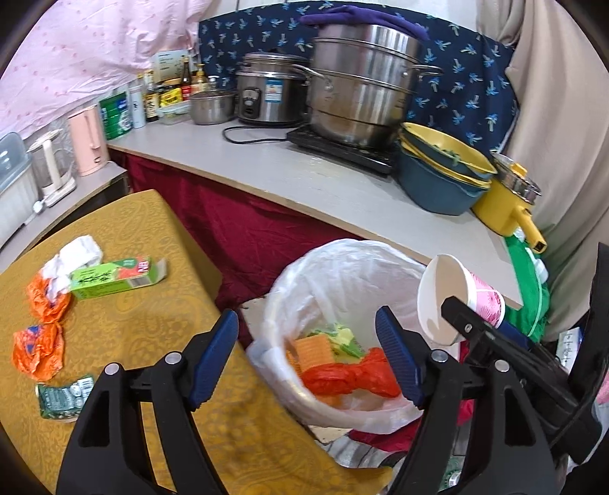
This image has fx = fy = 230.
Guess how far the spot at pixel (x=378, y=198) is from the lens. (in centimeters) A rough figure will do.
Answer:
45 cm
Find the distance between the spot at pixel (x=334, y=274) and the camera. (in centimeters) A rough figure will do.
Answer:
36 cm
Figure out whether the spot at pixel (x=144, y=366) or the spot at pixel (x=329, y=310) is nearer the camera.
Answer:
the spot at pixel (x=144, y=366)
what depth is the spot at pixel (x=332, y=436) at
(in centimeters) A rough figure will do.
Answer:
35 cm
